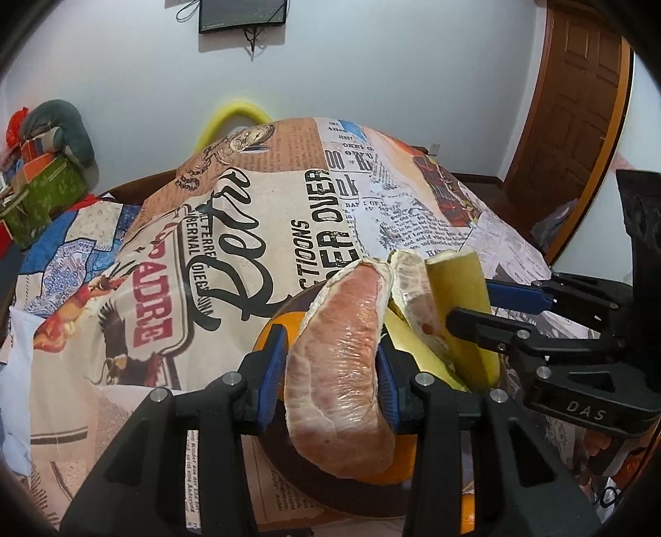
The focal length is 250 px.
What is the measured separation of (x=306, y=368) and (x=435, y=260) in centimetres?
9.4

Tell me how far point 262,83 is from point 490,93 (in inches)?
61.36

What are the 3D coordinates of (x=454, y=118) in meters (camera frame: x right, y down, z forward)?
(0.841, -1.015, 1.379)

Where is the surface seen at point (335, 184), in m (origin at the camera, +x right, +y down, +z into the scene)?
(0.006, -0.127, 0.381)

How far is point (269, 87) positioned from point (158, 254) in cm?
118.3

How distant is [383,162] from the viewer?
45.3 cm

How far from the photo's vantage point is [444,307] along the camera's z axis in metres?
0.140

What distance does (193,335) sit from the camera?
0.552 ft

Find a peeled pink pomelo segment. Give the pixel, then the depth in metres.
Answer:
[338, 372], 0.089 metres

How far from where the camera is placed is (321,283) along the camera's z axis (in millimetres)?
210

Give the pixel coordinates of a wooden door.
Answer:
(578, 107)

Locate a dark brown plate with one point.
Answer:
[314, 487]

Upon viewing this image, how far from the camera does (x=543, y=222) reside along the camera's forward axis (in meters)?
1.260

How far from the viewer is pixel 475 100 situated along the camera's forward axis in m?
1.285

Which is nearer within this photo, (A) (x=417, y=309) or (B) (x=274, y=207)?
(A) (x=417, y=309)

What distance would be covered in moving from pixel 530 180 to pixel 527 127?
1.490 feet

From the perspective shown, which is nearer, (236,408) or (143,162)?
(236,408)

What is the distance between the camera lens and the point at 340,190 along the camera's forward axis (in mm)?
374

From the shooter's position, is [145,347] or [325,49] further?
[325,49]

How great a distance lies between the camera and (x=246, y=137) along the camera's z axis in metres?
0.445
